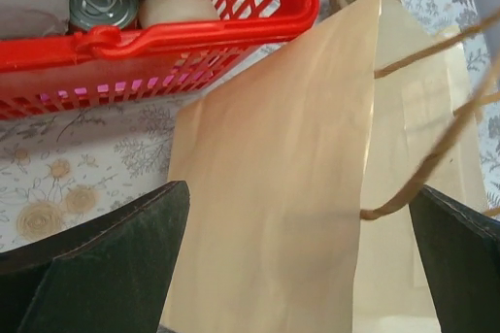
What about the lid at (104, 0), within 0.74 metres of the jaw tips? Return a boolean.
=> True
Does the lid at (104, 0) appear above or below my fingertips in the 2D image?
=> Above
